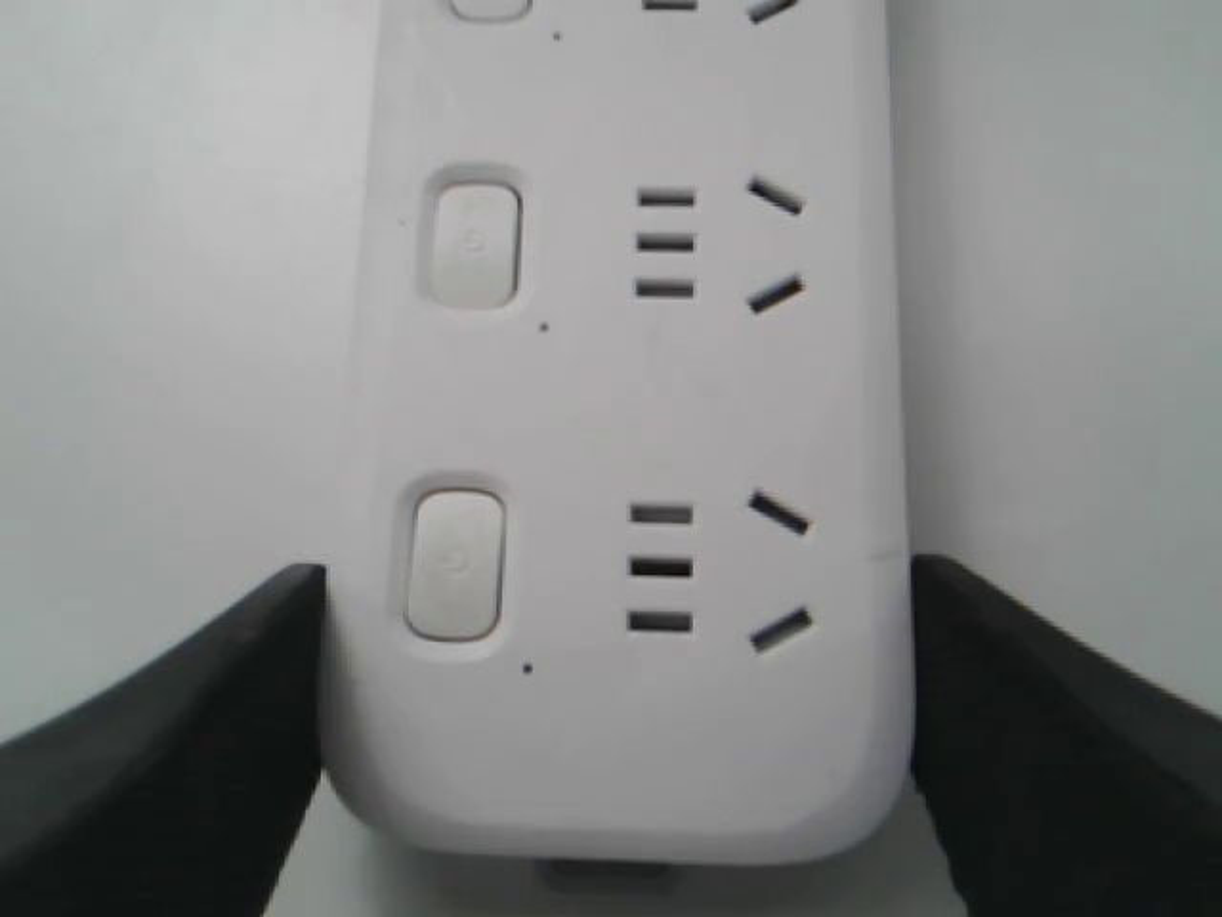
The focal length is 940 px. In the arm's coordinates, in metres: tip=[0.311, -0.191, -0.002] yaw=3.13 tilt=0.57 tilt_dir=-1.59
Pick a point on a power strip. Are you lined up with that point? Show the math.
Power strip: pixel (617, 640)
Where the gripper would land: (617, 660)
Offset right in the image ≈ 0.000 m
Offset up in the image ≈ 0.004 m
Image right, in the arm's axes = (cos(yaw), sin(yaw)) = (cos(3.13), sin(3.13)) = (-1.000, 0.012)
Image up, in the arm's axes = (-sin(yaw), cos(yaw)) = (-0.012, -1.000)
Move = offset right × image right + offset up × image up = 0.000 × (-1.000, 0.012) + 0.004 × (-0.012, -1.000) = (0.000, -0.004) m
Target = tip + move = (0.311, -0.191) + (0.000, -0.004) = (0.311, -0.195) m
Length of the move = √(0.000² + (-0.004)²) = 0.004 m
Lined up (within 0.02 m)? 0.004 < 0.02, so yes
